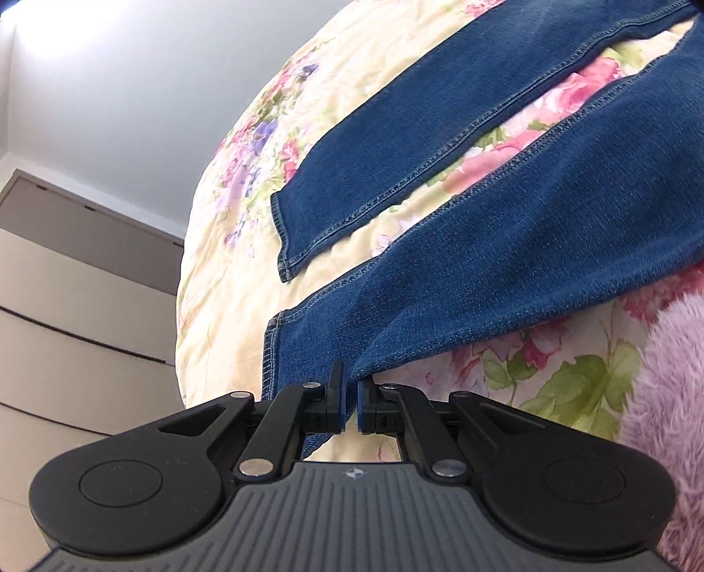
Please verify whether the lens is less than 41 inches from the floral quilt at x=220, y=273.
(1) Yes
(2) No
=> (1)
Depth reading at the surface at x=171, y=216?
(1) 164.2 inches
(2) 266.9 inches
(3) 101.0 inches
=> (3)
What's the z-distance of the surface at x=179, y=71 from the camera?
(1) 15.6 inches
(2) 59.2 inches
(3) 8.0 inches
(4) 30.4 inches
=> (2)
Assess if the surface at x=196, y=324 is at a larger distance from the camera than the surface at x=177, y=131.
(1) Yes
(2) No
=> (2)
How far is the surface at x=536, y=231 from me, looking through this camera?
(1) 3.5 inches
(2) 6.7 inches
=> (2)
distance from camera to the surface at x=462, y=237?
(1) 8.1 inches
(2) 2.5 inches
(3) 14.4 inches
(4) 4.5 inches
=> (1)
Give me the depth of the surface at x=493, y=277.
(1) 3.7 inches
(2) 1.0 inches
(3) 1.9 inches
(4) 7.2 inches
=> (4)
